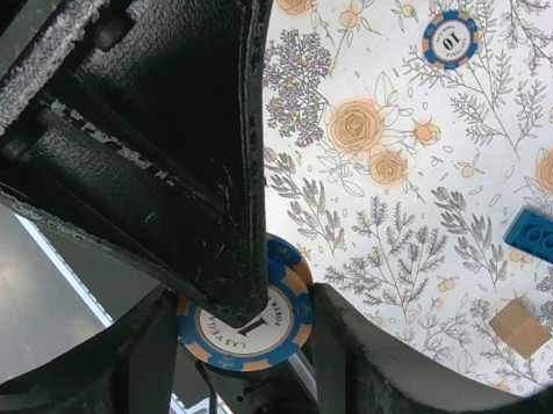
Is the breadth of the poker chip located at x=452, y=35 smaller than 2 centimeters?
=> No
